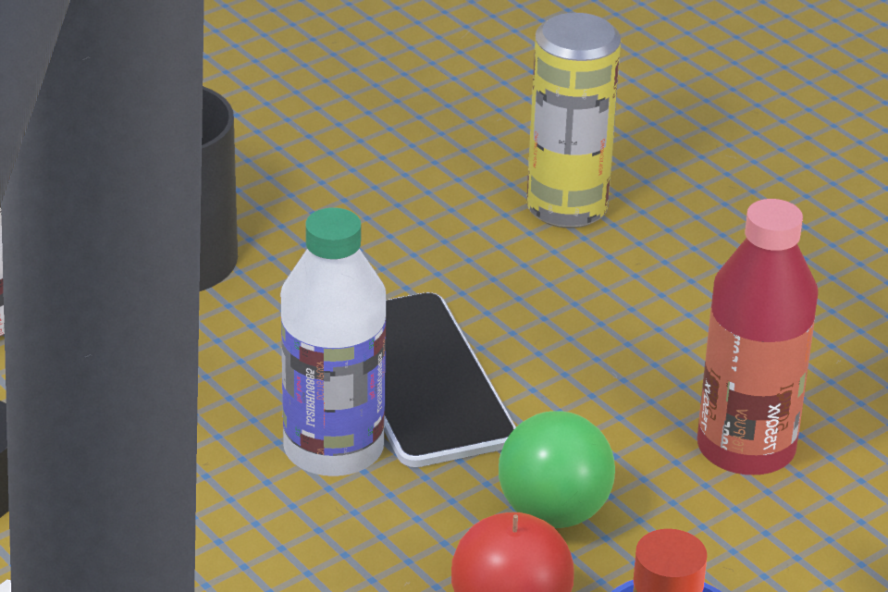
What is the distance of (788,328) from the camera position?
142.8 cm

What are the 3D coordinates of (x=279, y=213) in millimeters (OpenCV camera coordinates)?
(-106, -53, 1684)

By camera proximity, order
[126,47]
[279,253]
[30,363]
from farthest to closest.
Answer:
[279,253]
[30,363]
[126,47]

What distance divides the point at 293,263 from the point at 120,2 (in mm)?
723

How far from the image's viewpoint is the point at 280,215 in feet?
5.52

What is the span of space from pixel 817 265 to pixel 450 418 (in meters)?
0.29

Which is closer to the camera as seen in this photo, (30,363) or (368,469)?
(30,363)

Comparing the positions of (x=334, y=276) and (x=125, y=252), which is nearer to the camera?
(x=125, y=252)

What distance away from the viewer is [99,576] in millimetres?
1042

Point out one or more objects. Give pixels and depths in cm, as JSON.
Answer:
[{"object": "can", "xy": [573, 119], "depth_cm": 162.3}, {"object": "bottle", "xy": [758, 346], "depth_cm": 143.3}]

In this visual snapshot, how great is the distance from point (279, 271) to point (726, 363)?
1.059 ft

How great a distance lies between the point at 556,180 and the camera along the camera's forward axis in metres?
1.65

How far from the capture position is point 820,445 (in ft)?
4.96

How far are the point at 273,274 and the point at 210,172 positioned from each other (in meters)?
0.09

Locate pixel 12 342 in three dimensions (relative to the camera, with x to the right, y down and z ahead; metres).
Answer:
(-0.167, 0.018, 1.011)

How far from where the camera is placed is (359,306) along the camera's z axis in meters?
1.42

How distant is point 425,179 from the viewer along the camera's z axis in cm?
171.8

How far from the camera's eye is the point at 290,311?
1423 mm
